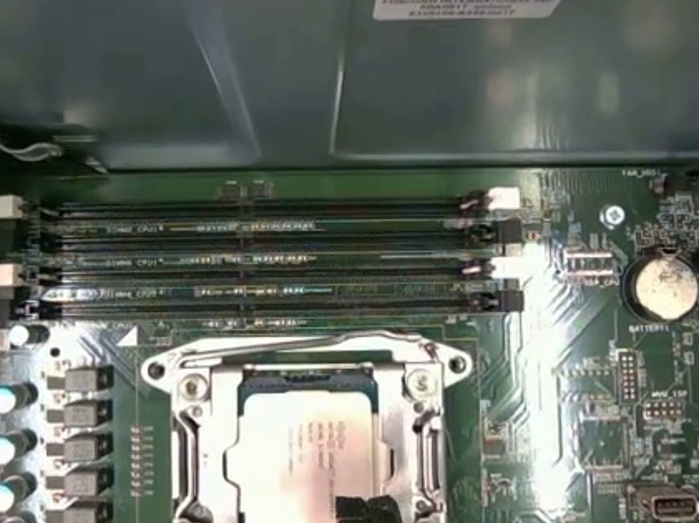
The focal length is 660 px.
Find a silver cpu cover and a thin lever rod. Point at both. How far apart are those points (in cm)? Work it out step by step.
Silver cpu cover: pixel (200, 439), depth ≈ 19.8 cm
Thin lever rod: pixel (298, 342), depth ≈ 20.2 cm
Difference across the image ≈ 4.1 cm
Depth difference = 20.2 - 19.8 = 0.4 cm
Distance = √(difference across the image² + depth difference²) = √(4.1² + 0.4²) = 4.1 cm
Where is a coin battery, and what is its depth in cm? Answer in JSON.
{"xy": [661, 286], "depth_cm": 20.5}
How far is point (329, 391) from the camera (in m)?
0.199
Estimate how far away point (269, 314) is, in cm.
20.6
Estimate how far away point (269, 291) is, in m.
0.208
